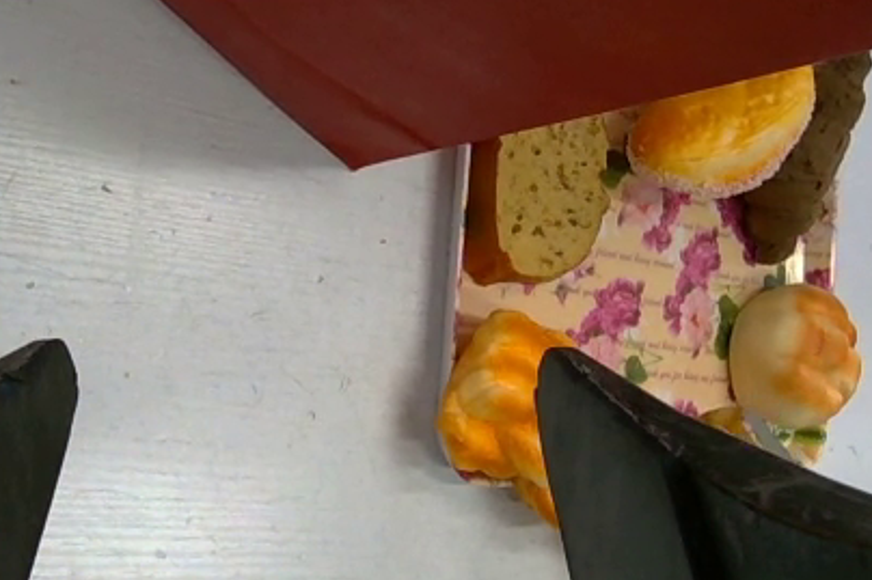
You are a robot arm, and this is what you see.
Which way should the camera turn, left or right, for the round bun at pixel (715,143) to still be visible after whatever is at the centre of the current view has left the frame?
right
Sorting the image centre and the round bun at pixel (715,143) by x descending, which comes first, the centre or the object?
the object
